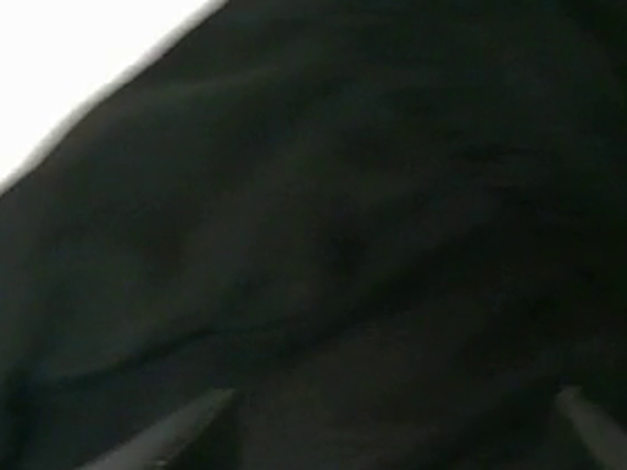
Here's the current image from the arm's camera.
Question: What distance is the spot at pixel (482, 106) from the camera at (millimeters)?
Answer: 225

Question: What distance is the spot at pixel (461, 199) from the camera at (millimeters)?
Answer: 230

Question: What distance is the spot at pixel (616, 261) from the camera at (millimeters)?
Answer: 227

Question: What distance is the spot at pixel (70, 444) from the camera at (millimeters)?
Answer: 275

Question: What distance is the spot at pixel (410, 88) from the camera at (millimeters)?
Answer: 226

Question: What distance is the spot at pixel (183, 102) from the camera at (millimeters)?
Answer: 239

